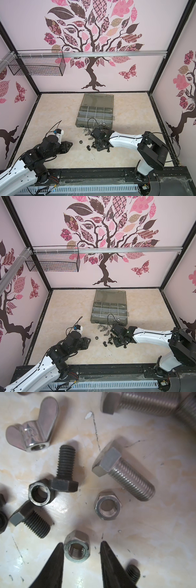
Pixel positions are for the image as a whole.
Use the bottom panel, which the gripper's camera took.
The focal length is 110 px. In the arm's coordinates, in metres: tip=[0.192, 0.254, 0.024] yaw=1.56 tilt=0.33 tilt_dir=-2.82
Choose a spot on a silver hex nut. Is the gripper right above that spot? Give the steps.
Silver hex nut: at (77, 547)
Where the gripper would land: (84, 546)
Error right in the image ≈ -0.007 m
Error up in the image ≈ -0.007 m
Image right, in the arm's axes = (cos(yaw), sin(yaw)) = (cos(1.56), sin(1.56)) = (0.011, 1.000)
Image up, in the arm's axes = (-sin(yaw), cos(yaw)) = (-1.000, 0.011)
Move = error right * image right + error up * image up = -0.007 * (0.011, 1.000) + (-0.007) * (-1.000, 0.011) = (0.007, -0.007) m
New position = tip + move = (0.192, 0.254) + (0.007, -0.007) = (0.199, 0.247) m
Length of the move = sqrt(0.007^2 + (-0.007)^2) = 0.010 m
Lined up (within 0.02 m)? 0.010 < 0.02, so yes
